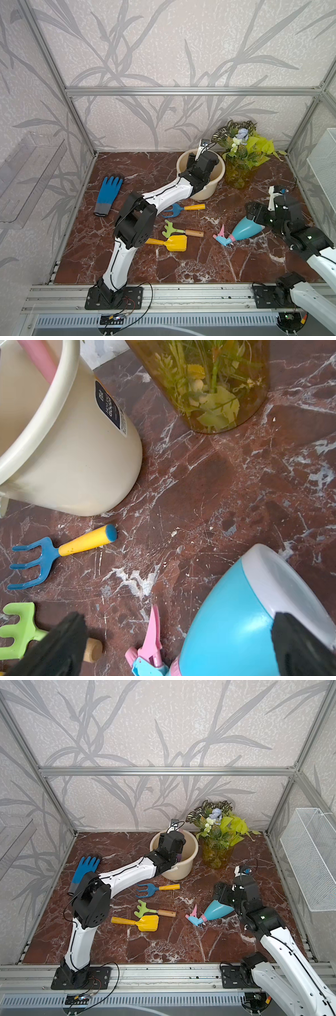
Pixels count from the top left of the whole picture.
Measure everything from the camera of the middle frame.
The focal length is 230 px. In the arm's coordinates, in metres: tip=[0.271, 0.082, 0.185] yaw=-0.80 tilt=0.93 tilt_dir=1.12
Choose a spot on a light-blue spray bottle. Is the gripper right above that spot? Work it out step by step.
Light-blue spray bottle: pixel (225, 630)
Going straight down, the gripper lands at: (231, 608)
Offset right in the image ≈ -0.007 m
Offset up in the image ≈ -0.016 m
Image right, in the arm's axes = (cos(yaw), sin(yaw)) = (cos(-0.80), sin(-0.80)) = (0.697, -0.717)
Image up, in the arm's axes = (-sin(yaw), cos(yaw)) = (0.717, 0.697)
Move = offset right × image right + offset up × image up = -0.007 × (0.697, -0.717) + (-0.016) × (0.717, 0.697) = (-0.016, -0.006) m
New position = tip + move = (0.271, 0.082) + (-0.016, -0.006) = (0.255, 0.076) m
Length of the move = √((-0.016)² + (-0.006)²) = 0.017 m
Lined up (within 0.02 m)? 0.017 < 0.02, so yes
